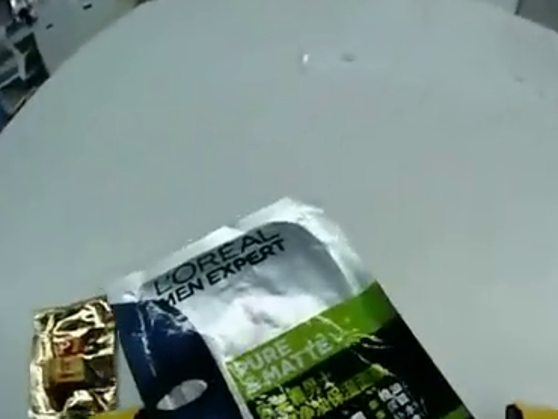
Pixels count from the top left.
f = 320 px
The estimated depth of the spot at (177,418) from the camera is 4 inches.
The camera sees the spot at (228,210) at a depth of 7 inches.
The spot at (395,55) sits 11 inches from the camera.
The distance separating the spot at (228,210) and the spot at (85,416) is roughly 5 inches.
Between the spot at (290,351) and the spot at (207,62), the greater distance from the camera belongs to the spot at (207,62).
